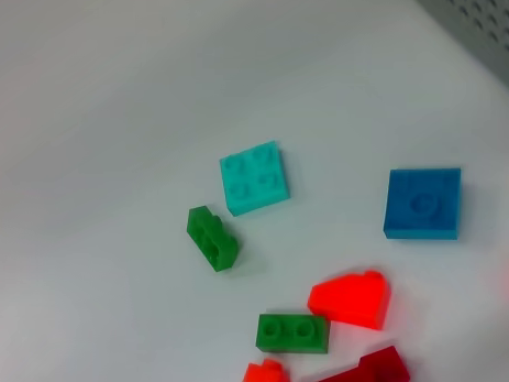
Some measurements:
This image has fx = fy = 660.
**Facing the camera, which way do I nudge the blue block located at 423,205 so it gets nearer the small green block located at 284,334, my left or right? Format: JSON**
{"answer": "right"}

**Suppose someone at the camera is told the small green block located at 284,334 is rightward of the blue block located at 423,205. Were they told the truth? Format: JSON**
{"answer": "no"}

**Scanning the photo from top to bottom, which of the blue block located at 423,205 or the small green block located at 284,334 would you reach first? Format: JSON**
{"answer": "the blue block"}

